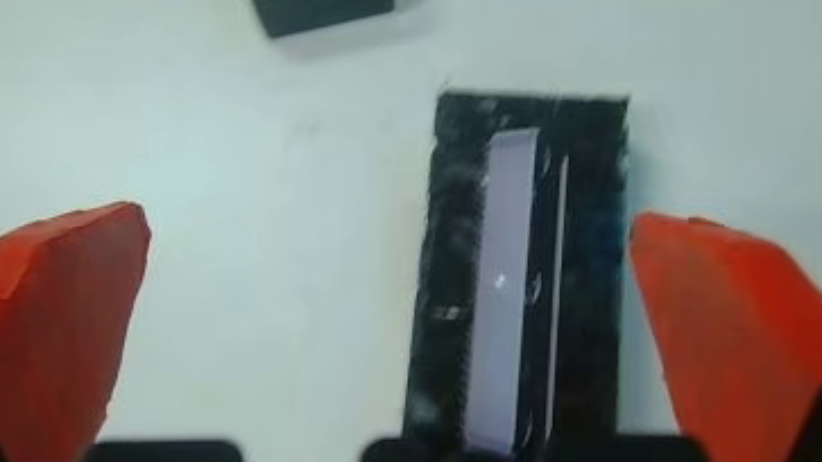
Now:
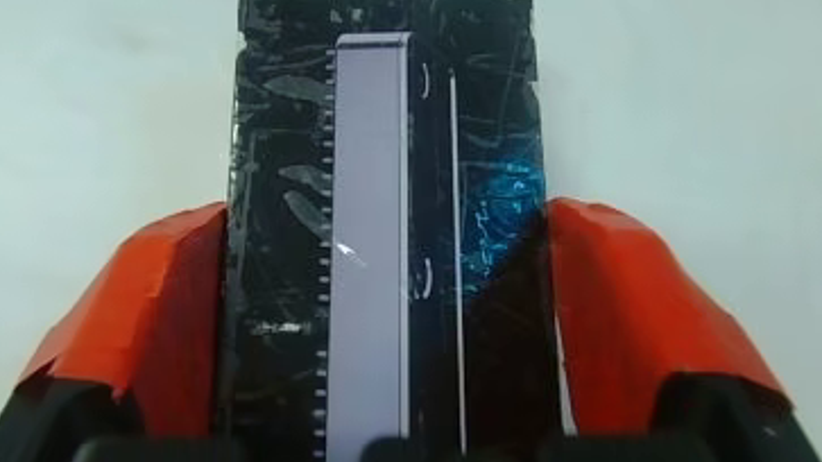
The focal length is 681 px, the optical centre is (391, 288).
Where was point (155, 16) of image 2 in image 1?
[328, 108]
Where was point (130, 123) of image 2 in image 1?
[326, 185]
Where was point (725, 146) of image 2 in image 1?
[777, 97]
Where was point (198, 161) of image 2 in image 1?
[376, 211]
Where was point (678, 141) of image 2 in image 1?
[732, 103]
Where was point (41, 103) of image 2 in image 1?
[273, 184]
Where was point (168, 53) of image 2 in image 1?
[341, 131]
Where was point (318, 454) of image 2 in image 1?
[470, 379]
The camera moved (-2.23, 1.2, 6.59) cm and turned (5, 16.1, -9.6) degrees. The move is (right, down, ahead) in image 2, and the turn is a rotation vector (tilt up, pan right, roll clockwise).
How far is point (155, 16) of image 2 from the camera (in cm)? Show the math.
In image 1: (328, 108)
Lens distortion: small
Corrected for the turn = (328, 108) rotated by (-5, -16.1, 9.6) degrees = (157, 137)
Disparity in y = 137 - 16 = 121 px
Pixels from centre = 137 - 288 = -151 px
Depth = (focal length · move down - pixels from centre · move ahead) / disparity = (681 · 1.2 - (-151) · 6.59) / 121 = (817.2 - (-995.09)) / 121 = 1812.29 / 121 = 15.0 cm
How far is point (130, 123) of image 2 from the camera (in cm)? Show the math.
In image 1: (326, 185)
Lens distortion: small
Corrected for the turn = (326, 185) rotated by (-5, -16.1, 9.6) degrees = (139, 214)
Disparity in y = 214 - 123 = 91 px
Pixels from centre = 214 - 288 = -74 px
Depth = (focal length · move down - pixels from centre · move ahead) / disparity = (681 · 1.2 - (-74) · 6.59) / 91 = (817.2 - (-487.66)) / 91 = 1304.86 / 91 = 14.3 cm
